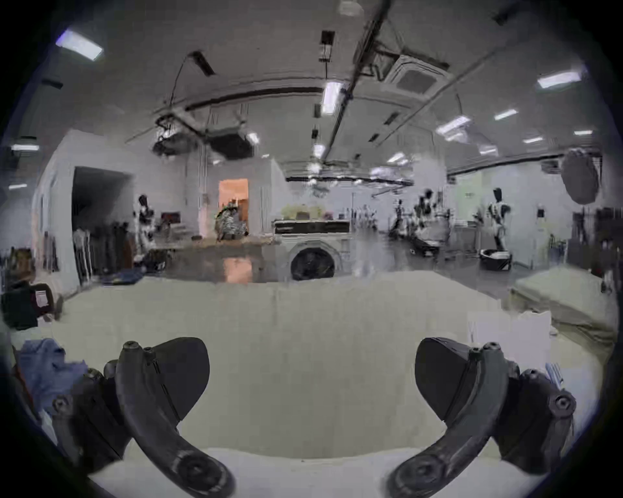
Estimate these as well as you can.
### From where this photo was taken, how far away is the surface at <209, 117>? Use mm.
Approx. 4593 millimeters

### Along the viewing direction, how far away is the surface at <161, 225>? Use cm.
Approx. 424.9 centimeters

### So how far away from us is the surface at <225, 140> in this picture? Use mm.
Approx. 4455 millimeters

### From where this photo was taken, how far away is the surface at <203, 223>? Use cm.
Approx. 562.3 centimeters

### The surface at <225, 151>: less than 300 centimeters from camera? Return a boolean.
False

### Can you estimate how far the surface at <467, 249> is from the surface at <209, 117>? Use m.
Approx. 9.019 meters

